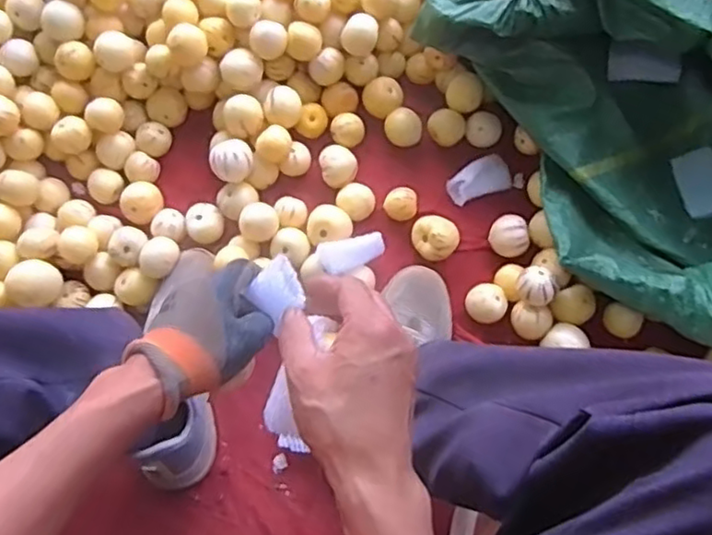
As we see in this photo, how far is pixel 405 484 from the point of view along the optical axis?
369 mm

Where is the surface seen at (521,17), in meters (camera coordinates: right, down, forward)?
(0.188, -0.286, 0.732)

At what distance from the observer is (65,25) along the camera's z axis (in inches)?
33.36

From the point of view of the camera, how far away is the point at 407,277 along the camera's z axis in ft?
2.56

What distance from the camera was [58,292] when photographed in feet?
2.66

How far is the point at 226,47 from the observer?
2.825 feet

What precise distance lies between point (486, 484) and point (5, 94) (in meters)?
0.77

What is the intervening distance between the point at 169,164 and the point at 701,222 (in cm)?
71.6

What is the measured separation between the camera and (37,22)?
33.88 inches

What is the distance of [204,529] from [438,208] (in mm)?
497

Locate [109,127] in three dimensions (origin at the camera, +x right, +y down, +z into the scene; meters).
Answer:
(-0.332, -0.188, 0.859)

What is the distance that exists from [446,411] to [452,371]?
38mm

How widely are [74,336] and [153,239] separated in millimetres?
194

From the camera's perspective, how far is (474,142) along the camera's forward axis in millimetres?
878

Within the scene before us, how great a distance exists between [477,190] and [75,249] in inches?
20.53

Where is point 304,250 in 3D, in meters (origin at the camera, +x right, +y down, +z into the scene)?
(-0.067, -0.023, 0.832)

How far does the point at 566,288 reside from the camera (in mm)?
809

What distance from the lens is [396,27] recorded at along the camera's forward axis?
2.866ft
